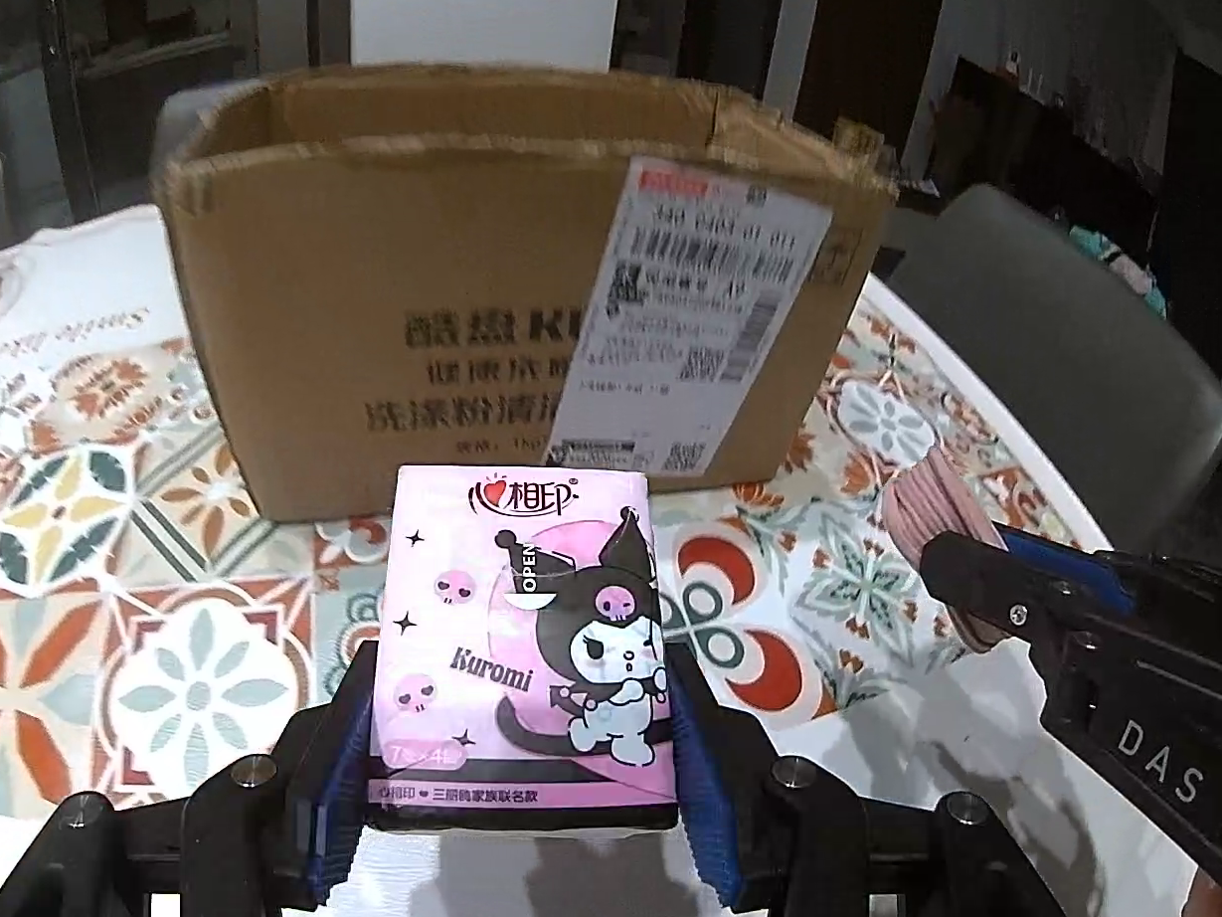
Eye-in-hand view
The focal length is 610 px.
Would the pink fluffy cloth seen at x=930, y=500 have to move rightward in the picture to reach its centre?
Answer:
no
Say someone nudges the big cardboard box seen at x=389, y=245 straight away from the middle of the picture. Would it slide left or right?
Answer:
left
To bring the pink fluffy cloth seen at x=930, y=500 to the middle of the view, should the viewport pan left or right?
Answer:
right
